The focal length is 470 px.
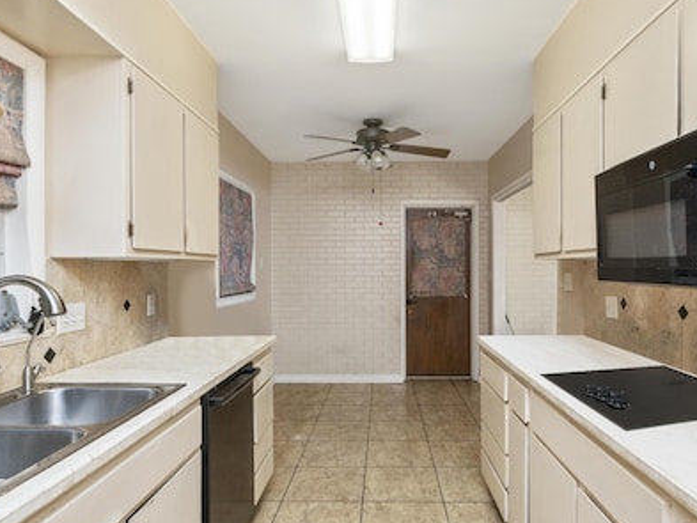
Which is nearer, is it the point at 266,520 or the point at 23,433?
the point at 23,433

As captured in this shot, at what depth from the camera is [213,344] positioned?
2.61m

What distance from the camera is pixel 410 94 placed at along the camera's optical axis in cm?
337

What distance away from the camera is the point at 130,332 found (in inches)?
99.7

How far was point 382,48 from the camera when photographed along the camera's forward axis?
101 inches

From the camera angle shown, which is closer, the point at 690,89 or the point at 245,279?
the point at 690,89

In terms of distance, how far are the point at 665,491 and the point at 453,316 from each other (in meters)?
4.63

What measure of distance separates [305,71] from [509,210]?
329 centimetres

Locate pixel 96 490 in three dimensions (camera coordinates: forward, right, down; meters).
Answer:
(1.17, -0.59, 0.54)

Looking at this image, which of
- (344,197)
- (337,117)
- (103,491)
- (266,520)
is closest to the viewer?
(103,491)

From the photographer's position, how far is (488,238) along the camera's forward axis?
17.4ft

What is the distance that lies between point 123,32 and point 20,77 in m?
0.42

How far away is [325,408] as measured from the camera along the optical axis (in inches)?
177

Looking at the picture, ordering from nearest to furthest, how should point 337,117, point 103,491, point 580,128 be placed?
point 103,491 < point 580,128 < point 337,117

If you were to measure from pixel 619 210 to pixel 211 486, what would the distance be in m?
1.83

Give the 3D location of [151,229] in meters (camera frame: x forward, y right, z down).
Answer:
(2.15, -0.87, -0.15)

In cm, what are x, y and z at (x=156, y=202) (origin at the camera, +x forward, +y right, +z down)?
(220, -87, -27)

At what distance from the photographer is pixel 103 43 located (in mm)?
1821

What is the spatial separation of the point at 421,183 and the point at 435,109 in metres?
1.79

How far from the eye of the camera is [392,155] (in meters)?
5.22

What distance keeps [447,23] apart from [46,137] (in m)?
1.92

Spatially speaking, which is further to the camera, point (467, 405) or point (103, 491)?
point (467, 405)

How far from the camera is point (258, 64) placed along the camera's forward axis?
2.91m
